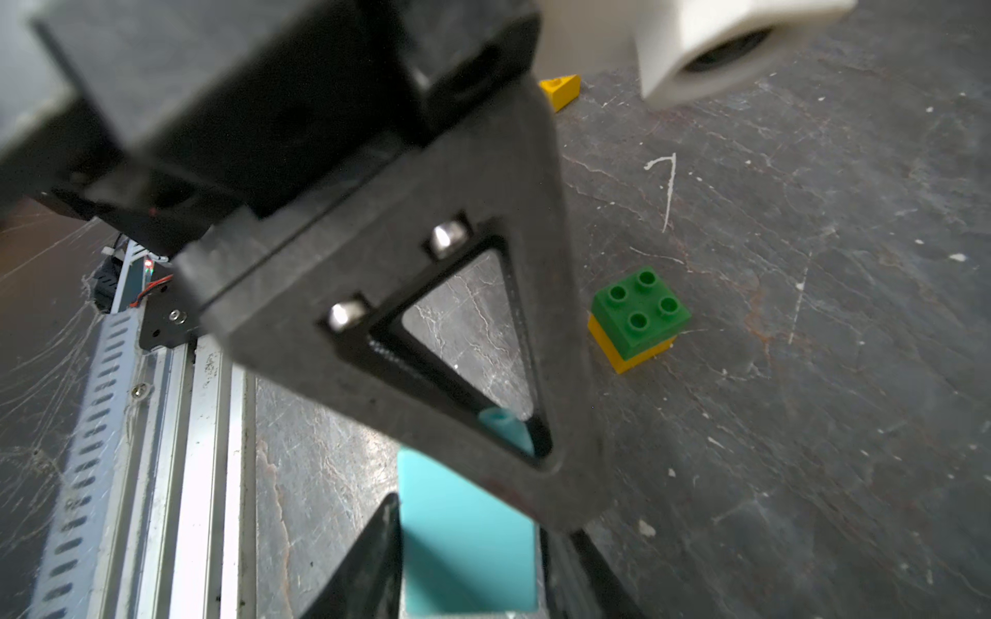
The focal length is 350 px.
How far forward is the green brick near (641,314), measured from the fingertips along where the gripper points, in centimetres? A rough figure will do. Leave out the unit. 8
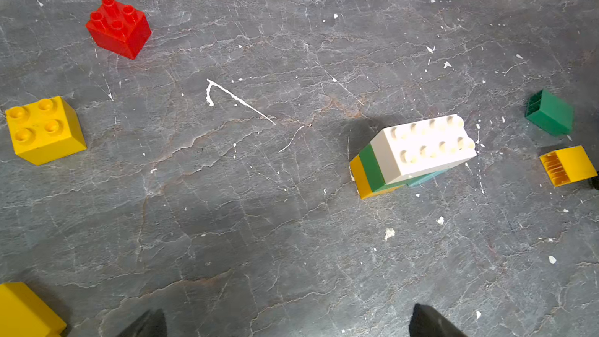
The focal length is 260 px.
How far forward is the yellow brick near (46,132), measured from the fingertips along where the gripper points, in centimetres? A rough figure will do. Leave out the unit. 10
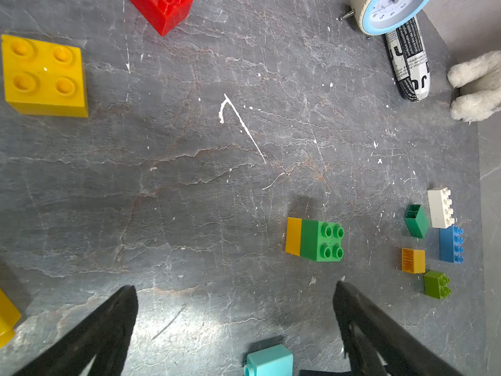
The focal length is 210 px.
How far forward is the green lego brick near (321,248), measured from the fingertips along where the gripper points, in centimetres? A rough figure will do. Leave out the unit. 7
